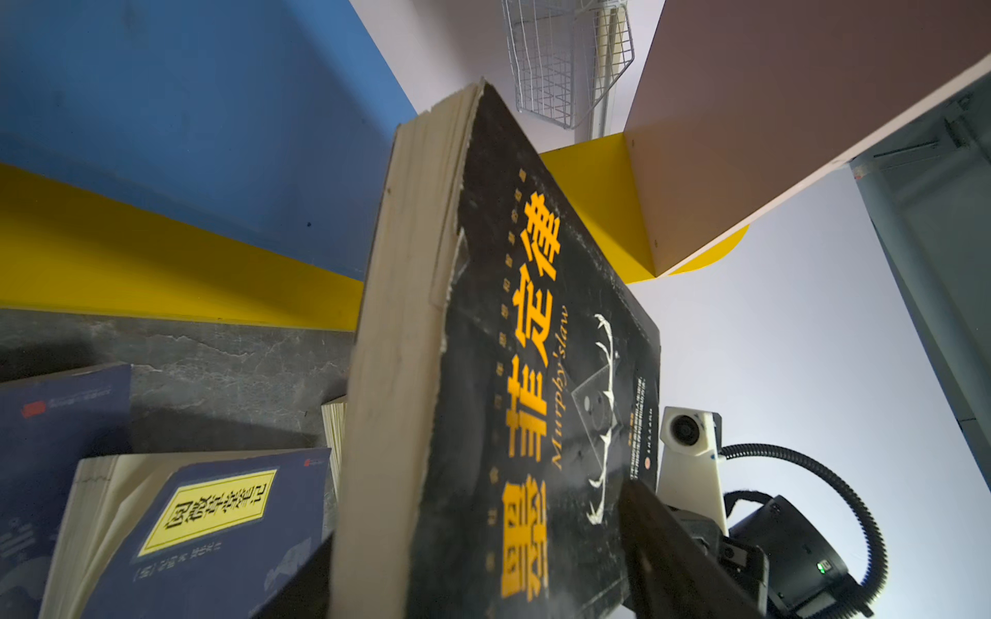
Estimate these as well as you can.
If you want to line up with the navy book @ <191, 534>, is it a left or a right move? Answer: left
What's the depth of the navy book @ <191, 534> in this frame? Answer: 19.7 cm
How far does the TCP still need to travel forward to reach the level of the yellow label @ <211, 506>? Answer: 7.6 cm
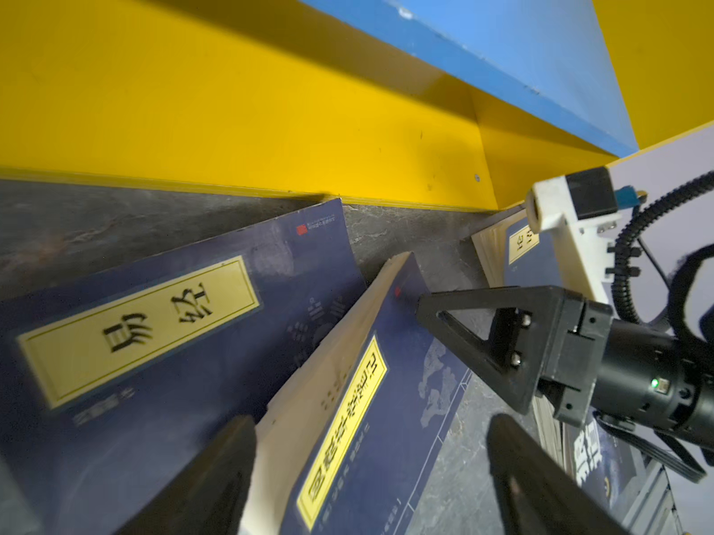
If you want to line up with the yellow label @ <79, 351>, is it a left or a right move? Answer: left
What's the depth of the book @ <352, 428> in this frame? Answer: 17.1 cm
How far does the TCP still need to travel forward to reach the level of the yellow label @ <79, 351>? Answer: 3.8 cm
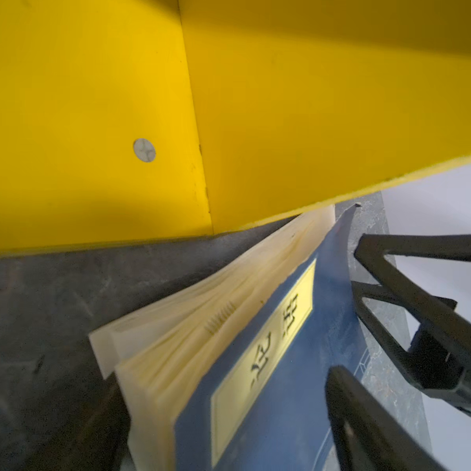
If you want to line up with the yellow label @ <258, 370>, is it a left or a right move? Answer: right
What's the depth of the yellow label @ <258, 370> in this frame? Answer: 10.6 cm
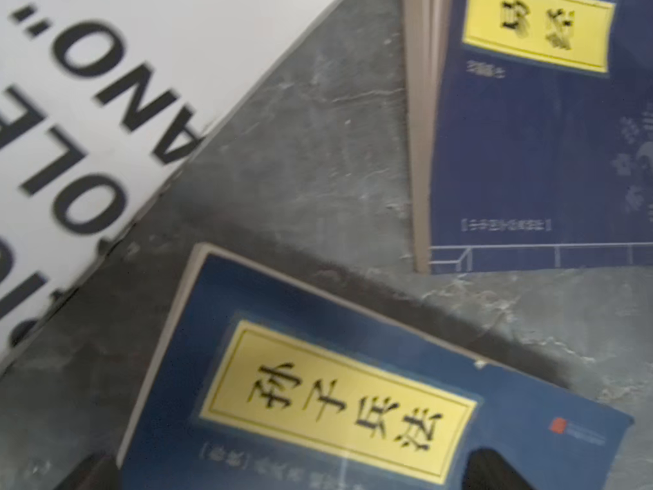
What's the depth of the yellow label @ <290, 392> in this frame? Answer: 13.3 cm
